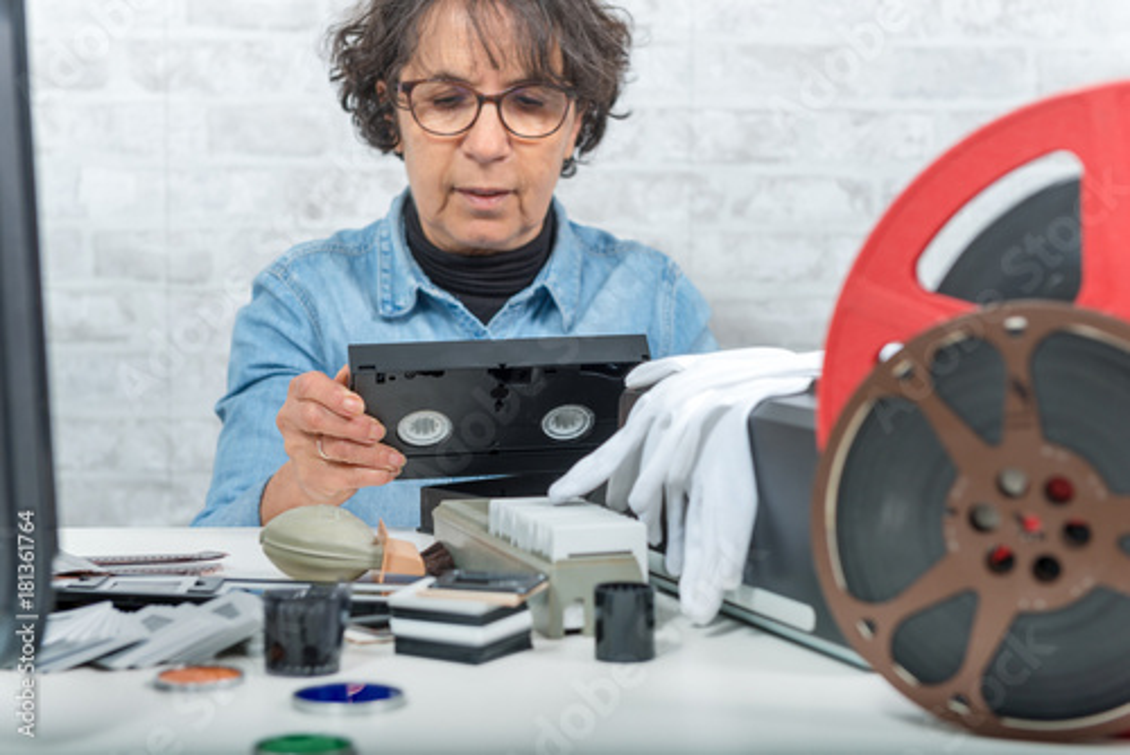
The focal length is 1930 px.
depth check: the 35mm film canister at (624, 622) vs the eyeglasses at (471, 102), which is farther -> The eyeglasses
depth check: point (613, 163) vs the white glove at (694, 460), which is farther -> Point (613, 163)
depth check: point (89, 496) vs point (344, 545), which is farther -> Point (89, 496)
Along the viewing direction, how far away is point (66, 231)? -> 196cm
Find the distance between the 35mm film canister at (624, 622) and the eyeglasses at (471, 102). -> 80cm
